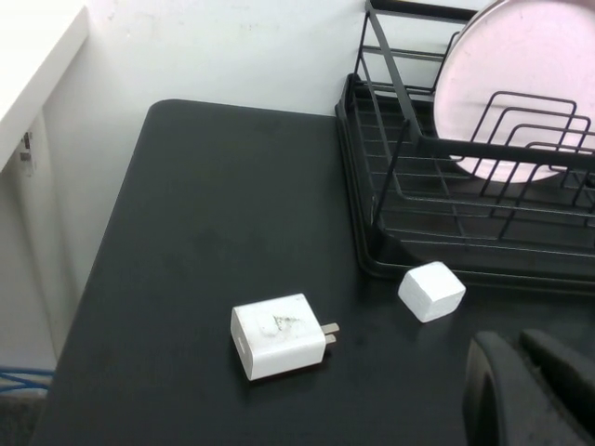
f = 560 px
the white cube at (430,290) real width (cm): 4.5
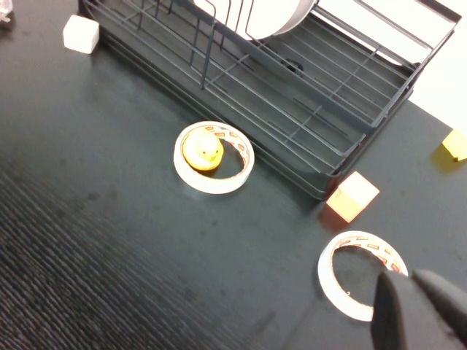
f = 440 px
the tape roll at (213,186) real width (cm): 9.1
